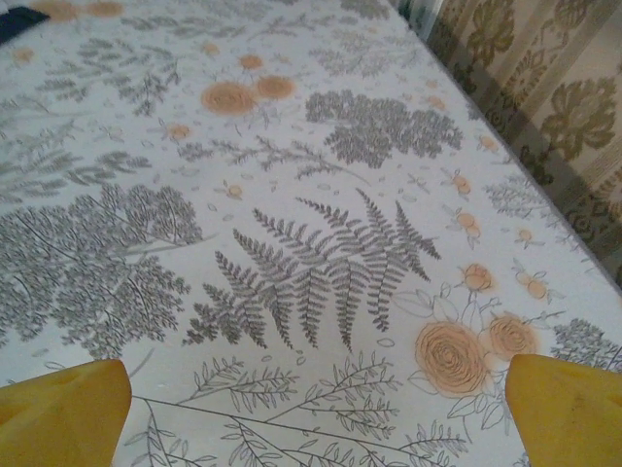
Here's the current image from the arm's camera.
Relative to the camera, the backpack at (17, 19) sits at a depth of 30.3 centimeters.
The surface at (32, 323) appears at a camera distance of 17.8 centimeters.
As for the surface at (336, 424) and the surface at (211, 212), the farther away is the surface at (211, 212).
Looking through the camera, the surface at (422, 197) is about 26.6 centimeters away.
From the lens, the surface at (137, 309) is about 19.0 centimeters away.
